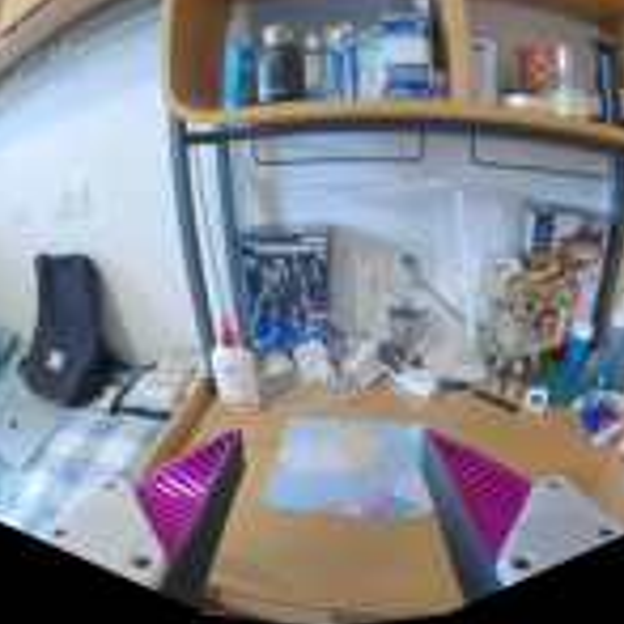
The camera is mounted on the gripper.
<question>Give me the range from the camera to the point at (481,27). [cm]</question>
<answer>51.7</answer>
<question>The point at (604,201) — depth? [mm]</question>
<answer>609</answer>
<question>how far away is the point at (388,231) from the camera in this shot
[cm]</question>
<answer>76.8</answer>
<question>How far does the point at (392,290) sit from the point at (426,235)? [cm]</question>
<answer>14.7</answer>
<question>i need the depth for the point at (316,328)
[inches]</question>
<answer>32.3</answer>
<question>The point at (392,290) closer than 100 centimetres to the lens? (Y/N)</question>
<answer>Y</answer>
